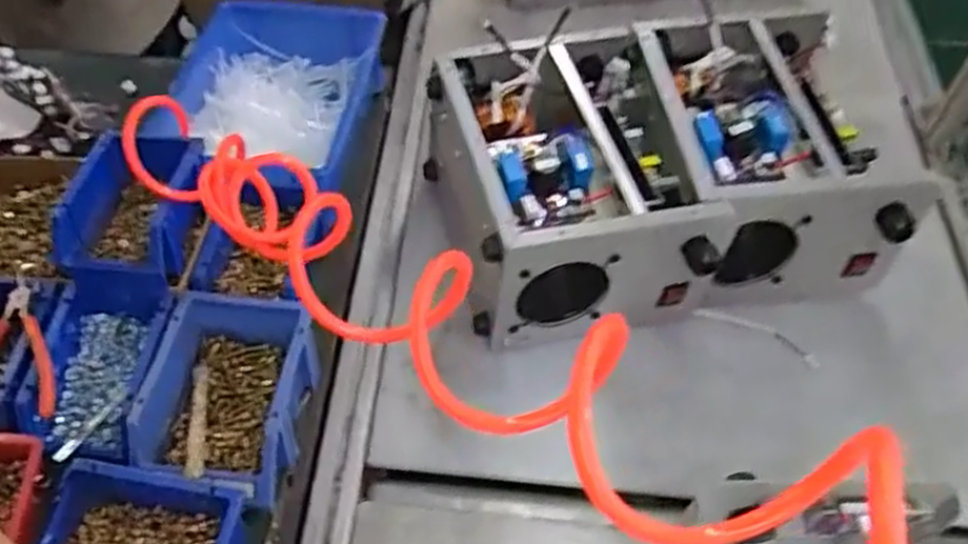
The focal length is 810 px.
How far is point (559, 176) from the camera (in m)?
0.73
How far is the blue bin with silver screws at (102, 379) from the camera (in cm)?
70.3
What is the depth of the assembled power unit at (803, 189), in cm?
82.4
